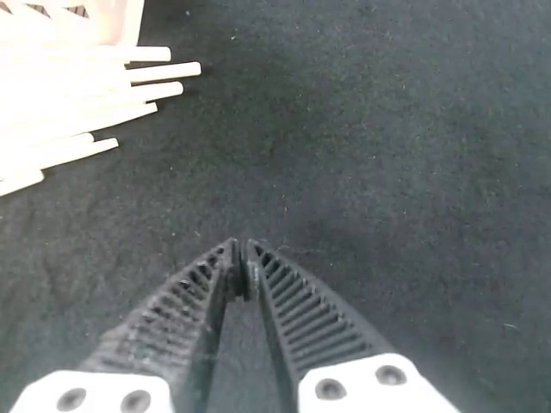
(1) Length of the straight line joining the surface at (143, 352) and the surface at (177, 238)? Answer in a sentence.
Solution: Measured in 3D, the distance from the surface at (143, 352) to the surface at (177, 238) is 3.5 inches.
(2) Please tell me the depth of the surface at (102, 186) as seen from the camera. Answer in a sentence.
Solution: The image puts the surface at (102, 186) at a depth of 7.1 inches.
(3) For this image, is the camera closer to the surface at (177, 238) or not, when compared with the surface at (143, 352)?
Solution: No.
(4) How far into the scene is the surface at (402, 276), counting from the camera? Answer in a sentence.
Solution: The z-distance from the camera to the surface at (402, 276) is 6.9 inches.
(5) Guess how far the surface at (192, 348) is from the lens. Answer in a sentence.
Solution: The surface at (192, 348) lies at roughly 3.5 inches from the camera.
(6) What's the range from the camera to the surface at (442, 139)? Answer in a sentence.
Solution: From where the picture was taken, the surface at (442, 139) is about 7.7 inches away.
